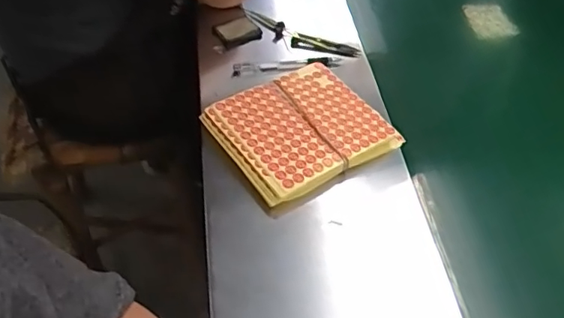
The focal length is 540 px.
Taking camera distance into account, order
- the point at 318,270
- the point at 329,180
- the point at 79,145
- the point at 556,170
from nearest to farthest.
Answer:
the point at 318,270 → the point at 329,180 → the point at 79,145 → the point at 556,170

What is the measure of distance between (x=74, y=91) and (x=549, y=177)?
64.47 inches

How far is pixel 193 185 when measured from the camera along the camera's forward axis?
1.19 metres

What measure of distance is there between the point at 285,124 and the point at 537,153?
1.51m

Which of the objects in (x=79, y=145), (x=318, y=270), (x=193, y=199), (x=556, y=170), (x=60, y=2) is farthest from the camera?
(x=556, y=170)

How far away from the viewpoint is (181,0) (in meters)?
0.75

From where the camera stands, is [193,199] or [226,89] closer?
[226,89]

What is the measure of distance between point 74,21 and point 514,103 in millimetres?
1571

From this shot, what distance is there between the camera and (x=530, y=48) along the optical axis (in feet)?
5.34

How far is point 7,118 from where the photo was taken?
970 millimetres

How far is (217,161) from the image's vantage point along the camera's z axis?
0.63 meters

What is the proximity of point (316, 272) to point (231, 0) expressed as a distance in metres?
0.44

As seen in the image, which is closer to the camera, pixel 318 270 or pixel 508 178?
pixel 318 270

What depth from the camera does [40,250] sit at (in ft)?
1.16

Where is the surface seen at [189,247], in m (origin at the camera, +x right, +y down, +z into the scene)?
(-0.197, 0.189, 1.152)

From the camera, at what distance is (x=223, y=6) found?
2.646ft

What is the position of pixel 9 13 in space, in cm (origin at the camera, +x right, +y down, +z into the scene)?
(-35.0, -18.6, 69.6)

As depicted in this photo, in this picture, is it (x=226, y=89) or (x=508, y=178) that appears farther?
(x=508, y=178)

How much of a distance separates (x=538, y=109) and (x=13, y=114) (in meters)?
1.55

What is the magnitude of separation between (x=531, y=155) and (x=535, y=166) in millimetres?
42

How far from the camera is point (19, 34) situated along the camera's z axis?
0.73m

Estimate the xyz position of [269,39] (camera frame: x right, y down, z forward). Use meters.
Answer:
(-0.018, -0.174, 0.788)

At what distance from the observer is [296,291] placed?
53.0 cm
